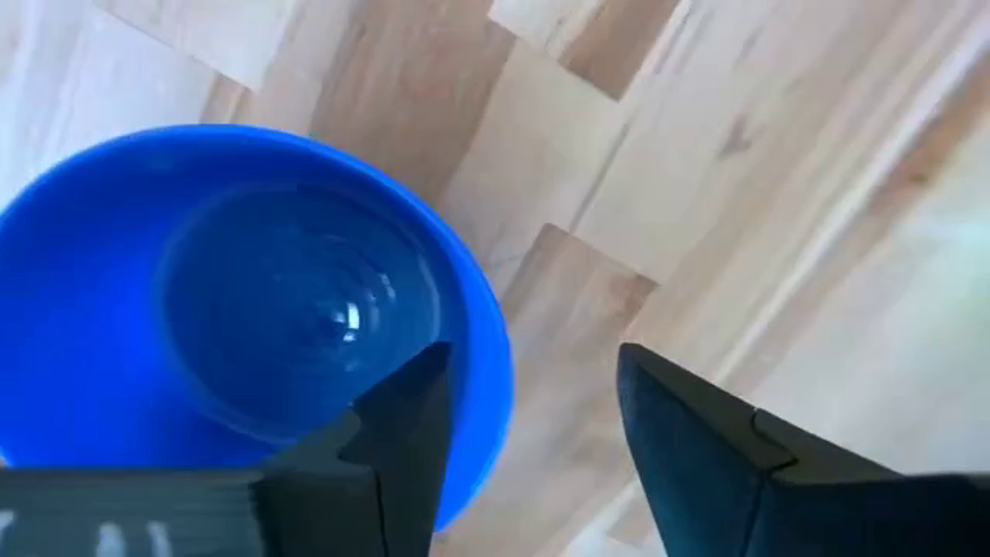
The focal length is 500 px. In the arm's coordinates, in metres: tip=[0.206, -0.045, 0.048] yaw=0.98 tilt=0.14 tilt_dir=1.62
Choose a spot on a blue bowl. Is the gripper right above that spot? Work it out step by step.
Blue bowl: pixel (109, 404)
Where the gripper would land: (515, 305)
Error right in the image ≈ -0.106 m
Error up in the image ≈ -0.014 m
Image right, in the arm's axes = (cos(yaw), sin(yaw)) = (cos(0.98), sin(0.98)) = (0.557, 0.830)
Image up, in the arm's axes = (-sin(yaw), cos(yaw)) = (-0.830, 0.557)
Move = error right × image right + error up × image up = -0.106 × (0.557, 0.830) + (-0.014) × (-0.830, 0.557) = (-0.047, -0.096) m
Goal = tip + move = (0.206, -0.045) + (-0.047, -0.096) = (0.159, -0.141) m
Distance to move = √((-0.047)² + (-0.096)²) = 0.107 m
Lined up (within 0.02 m)? 0.107 ≥ 0.02, so no
